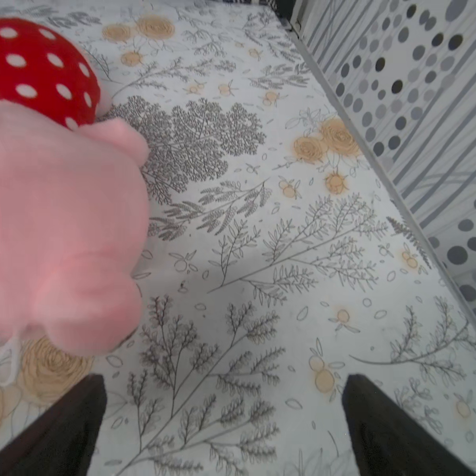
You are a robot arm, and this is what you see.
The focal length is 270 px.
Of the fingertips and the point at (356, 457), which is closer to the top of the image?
the fingertips
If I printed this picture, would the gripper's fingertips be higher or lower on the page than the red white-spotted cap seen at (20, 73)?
lower
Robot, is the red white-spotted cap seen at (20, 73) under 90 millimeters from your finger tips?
no
